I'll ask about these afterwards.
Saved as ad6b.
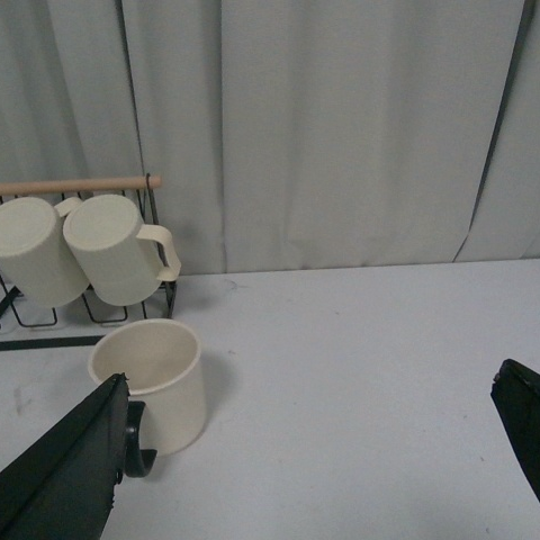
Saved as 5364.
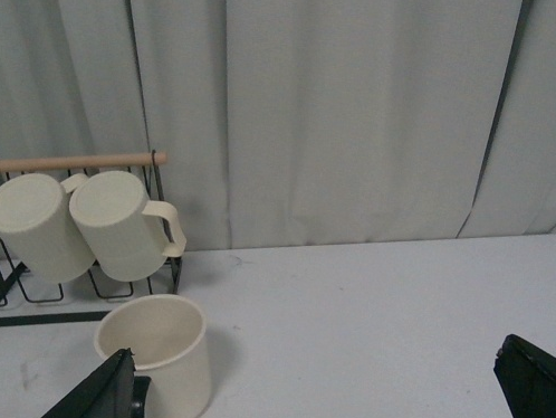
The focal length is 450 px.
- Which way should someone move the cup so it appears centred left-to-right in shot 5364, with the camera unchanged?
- Right
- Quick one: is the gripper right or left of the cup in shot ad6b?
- Right
